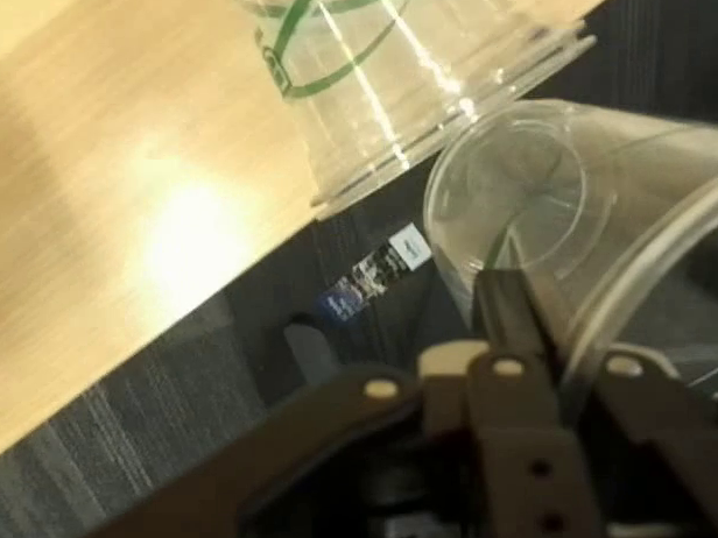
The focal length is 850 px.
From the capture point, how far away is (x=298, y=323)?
4.567ft

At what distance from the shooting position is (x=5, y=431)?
1.191ft

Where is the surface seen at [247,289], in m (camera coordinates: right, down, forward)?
(-0.174, 0.033, 1.340)

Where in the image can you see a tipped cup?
(379,20)

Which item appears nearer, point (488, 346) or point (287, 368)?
point (488, 346)

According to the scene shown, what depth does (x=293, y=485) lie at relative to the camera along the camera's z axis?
0.100 m

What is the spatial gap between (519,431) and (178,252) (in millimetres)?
265

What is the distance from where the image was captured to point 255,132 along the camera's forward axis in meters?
0.336

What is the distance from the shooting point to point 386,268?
4.566 ft

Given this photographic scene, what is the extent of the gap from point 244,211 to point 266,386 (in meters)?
1.129

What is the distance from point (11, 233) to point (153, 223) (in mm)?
52

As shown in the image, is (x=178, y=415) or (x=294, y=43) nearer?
(x=294, y=43)

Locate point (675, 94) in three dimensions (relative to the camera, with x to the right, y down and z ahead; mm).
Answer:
(513, -282, 1394)

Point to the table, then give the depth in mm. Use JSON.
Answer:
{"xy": [88, 54], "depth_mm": 300}

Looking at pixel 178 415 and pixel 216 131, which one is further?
pixel 178 415

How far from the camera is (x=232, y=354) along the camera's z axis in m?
1.393

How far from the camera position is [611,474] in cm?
11.6

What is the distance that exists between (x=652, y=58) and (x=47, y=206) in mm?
1210

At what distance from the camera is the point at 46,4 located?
0.288 m
